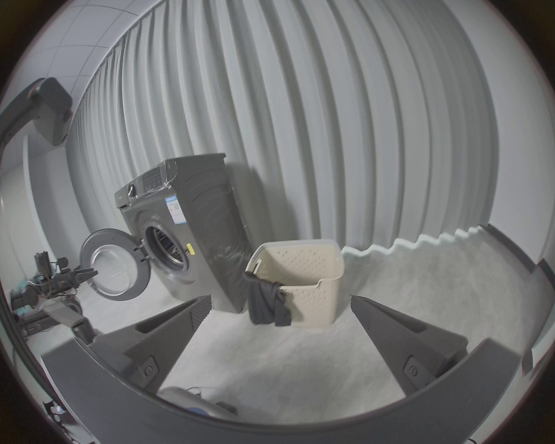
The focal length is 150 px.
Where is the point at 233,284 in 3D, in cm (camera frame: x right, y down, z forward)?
(-23.9, 33.7, 75.3)

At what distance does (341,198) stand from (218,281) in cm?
84.8

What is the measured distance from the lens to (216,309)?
0.785 m

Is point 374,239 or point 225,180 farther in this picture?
point 374,239

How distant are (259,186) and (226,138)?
1.229ft

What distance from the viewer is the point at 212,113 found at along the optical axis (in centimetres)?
78.0

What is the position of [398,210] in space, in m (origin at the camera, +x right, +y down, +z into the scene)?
(0.811, -0.074, 0.848)

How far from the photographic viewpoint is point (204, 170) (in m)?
0.619

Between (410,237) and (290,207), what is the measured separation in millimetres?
954

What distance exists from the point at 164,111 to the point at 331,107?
124.6 cm

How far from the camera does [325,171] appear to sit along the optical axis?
2.807ft

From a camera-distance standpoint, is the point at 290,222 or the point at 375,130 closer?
the point at 375,130

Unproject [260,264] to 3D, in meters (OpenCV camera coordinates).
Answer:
(-0.089, 0.213, 0.718)

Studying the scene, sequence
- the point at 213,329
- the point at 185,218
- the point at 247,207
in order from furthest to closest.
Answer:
the point at 247,207, the point at 213,329, the point at 185,218

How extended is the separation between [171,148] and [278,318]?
1.388 meters

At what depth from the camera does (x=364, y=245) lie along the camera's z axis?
0.995 m

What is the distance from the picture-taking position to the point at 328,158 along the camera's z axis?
2.647 feet

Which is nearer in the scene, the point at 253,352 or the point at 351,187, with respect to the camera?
the point at 253,352

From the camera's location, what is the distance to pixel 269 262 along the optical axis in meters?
0.783

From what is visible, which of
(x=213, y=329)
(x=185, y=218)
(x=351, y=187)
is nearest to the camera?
(x=185, y=218)

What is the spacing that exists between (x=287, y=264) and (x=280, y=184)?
516mm

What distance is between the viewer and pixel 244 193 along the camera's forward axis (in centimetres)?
101.2

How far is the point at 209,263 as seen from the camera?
598 millimetres
